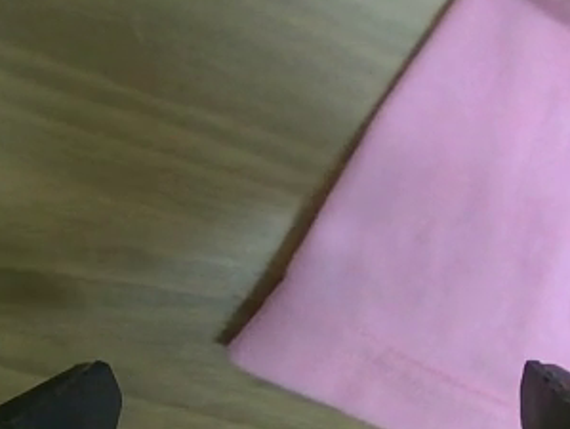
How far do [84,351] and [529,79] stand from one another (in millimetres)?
124

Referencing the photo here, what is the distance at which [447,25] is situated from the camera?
0.557 ft

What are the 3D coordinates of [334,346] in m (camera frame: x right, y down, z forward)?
(0.013, 0.035, 0.193)

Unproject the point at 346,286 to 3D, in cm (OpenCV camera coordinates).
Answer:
(1.6, 1.8, 18.8)

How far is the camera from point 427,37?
6.71 inches

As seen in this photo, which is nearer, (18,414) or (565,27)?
(18,414)

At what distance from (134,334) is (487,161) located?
96 mm

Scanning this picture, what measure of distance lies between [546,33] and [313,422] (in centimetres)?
11.6

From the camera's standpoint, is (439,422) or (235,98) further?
(439,422)

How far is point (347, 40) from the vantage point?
0.17m

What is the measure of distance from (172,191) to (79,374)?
4.8cm

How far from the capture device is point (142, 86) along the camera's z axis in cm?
15.9

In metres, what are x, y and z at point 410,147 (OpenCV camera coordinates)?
(0.030, -0.016, 0.179)

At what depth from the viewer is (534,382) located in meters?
0.14

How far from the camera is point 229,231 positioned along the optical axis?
0.17 m

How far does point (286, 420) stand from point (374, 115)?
85mm

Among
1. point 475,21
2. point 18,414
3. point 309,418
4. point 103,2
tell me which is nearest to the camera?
point 18,414

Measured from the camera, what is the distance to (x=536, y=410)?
0.14m

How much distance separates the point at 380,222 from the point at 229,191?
3.9 cm

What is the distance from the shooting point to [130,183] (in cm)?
16.5

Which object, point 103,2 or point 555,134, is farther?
point 555,134

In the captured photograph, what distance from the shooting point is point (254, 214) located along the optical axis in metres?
0.17

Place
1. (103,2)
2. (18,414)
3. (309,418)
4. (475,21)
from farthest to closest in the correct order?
(309,418), (475,21), (103,2), (18,414)
